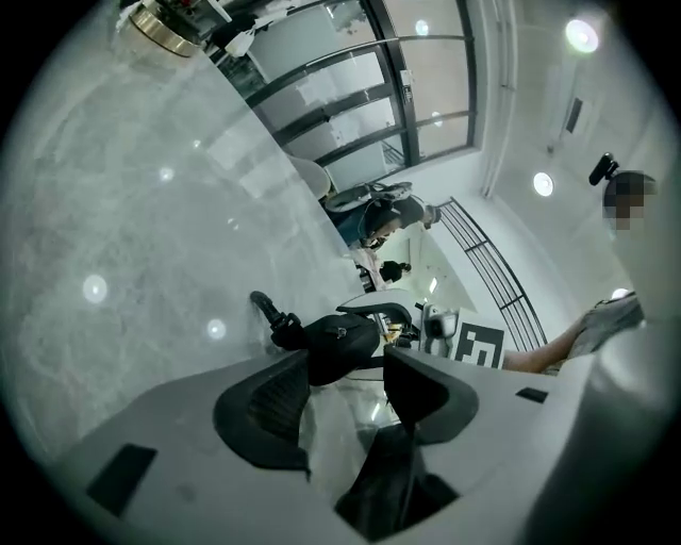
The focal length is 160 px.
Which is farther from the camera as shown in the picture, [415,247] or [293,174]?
[415,247]

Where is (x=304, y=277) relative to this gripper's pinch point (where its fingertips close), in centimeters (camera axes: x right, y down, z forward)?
(-6.5, -4.5, 12.0)

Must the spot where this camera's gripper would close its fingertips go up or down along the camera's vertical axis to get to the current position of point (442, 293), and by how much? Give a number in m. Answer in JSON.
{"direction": "down", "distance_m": 0.584}

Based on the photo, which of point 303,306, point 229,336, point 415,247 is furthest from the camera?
point 415,247

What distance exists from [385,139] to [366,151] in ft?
1.534

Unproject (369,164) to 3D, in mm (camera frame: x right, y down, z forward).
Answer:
(538, -2253, 2999)

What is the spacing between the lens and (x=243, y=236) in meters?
0.138

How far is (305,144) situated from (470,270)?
13.421 feet

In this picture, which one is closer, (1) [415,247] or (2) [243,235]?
(2) [243,235]

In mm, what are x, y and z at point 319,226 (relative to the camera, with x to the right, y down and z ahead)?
(-68, -128, 441)

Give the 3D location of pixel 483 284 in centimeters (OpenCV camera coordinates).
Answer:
(288.7, 27.3, 272.1)

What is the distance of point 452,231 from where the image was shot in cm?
351.8

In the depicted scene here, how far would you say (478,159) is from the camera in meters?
2.839

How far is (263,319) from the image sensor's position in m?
0.126

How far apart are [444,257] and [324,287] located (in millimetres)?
3827

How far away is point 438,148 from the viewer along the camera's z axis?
2901 mm

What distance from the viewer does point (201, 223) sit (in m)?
0.096

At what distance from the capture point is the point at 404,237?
195.99 inches

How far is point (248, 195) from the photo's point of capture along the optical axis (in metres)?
0.168

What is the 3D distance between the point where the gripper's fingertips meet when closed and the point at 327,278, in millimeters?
223

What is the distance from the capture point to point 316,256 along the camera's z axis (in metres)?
0.317

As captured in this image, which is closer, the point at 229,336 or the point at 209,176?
the point at 229,336

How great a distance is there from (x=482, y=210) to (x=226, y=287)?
5360 mm

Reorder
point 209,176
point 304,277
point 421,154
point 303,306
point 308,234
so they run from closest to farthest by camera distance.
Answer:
point 209,176 → point 303,306 → point 304,277 → point 308,234 → point 421,154

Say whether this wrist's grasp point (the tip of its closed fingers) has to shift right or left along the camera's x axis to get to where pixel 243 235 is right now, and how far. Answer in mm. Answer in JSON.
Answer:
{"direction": "left", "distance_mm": 105}

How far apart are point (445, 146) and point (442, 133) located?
375 millimetres

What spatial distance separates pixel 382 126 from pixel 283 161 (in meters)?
3.243
